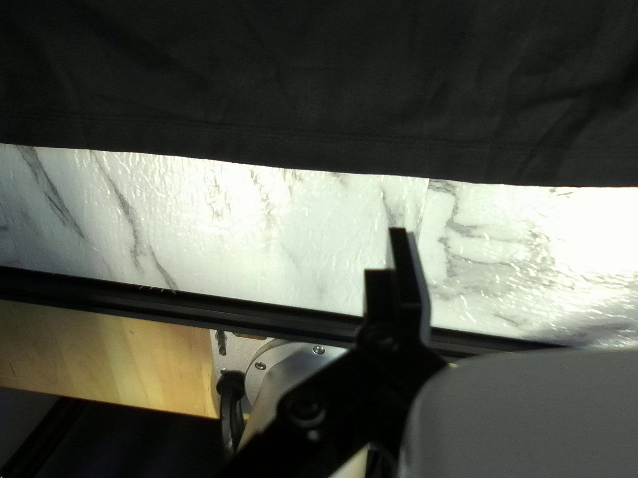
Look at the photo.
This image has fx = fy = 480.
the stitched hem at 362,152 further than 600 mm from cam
No
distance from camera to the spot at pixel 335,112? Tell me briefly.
Depth: 285 mm.
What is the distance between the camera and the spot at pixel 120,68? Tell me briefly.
296 mm from the camera.
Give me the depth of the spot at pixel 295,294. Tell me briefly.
Depth: 367 mm.
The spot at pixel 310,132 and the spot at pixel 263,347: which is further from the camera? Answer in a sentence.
The spot at pixel 263,347 is the farther one.
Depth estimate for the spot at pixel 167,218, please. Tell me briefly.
Close to 351 mm.
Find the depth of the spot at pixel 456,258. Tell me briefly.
Roughly 325 mm from the viewpoint.
